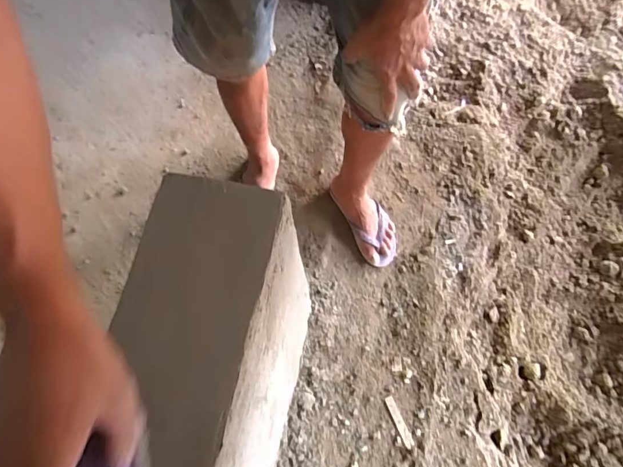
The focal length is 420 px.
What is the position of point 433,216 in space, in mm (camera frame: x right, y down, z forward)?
(330, -45, 1128)

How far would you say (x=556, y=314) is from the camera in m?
1.12

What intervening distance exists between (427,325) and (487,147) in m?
0.54

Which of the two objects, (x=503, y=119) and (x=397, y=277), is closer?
(x=397, y=277)

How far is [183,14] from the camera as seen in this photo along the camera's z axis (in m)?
0.68

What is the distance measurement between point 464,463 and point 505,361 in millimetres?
275

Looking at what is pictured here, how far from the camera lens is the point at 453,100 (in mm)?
1251

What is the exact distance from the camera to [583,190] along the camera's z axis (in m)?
1.22

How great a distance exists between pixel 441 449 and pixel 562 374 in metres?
0.39

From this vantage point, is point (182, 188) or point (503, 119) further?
point (503, 119)

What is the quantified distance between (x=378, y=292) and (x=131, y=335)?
77.5cm

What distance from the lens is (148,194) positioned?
3.897 feet

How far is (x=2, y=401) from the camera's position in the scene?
269 millimetres

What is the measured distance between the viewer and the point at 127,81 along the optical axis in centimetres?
130.9

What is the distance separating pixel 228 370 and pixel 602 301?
1.15 meters

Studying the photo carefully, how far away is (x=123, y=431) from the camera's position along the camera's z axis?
0.30 meters

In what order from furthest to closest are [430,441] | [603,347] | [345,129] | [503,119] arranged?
[503,119]
[603,347]
[430,441]
[345,129]

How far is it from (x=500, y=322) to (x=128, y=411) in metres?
1.03

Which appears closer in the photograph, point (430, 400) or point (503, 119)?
point (430, 400)

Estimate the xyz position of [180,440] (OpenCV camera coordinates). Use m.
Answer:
(-0.107, 0.169, 0.338)

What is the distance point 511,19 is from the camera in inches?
54.17

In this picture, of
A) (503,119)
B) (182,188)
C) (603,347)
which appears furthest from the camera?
(503,119)

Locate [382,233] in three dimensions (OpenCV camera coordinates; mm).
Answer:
(181, 1, 1069)
